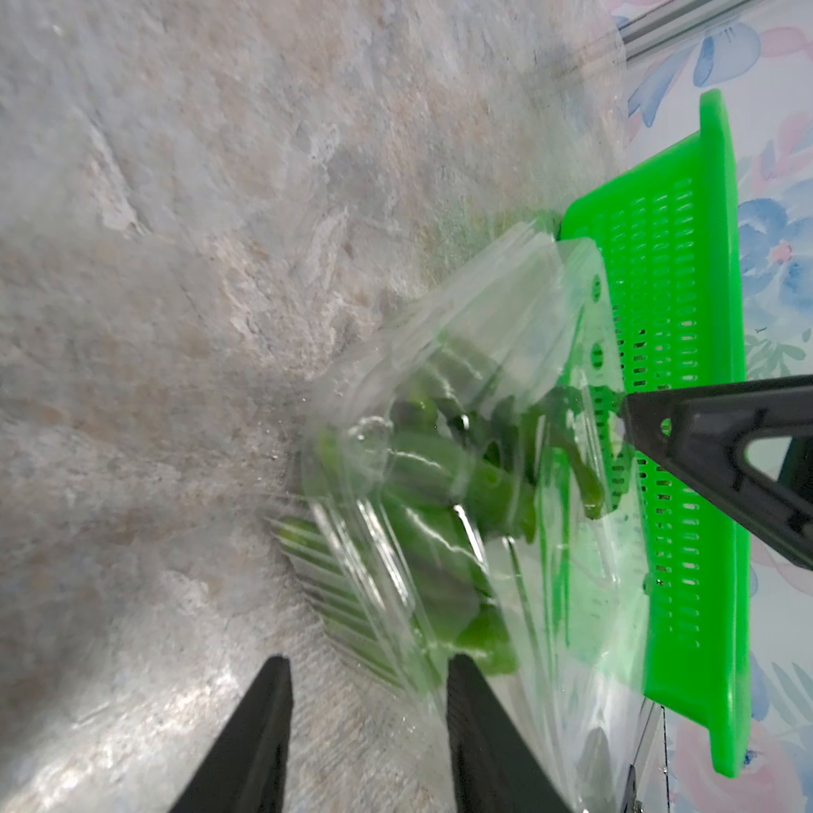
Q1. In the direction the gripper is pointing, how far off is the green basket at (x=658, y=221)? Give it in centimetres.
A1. Approximately 22.4 cm.

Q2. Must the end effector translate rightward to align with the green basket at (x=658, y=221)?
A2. yes

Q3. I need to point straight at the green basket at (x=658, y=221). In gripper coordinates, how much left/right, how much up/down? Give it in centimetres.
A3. Right: 17.0 cm, up: 6.2 cm.

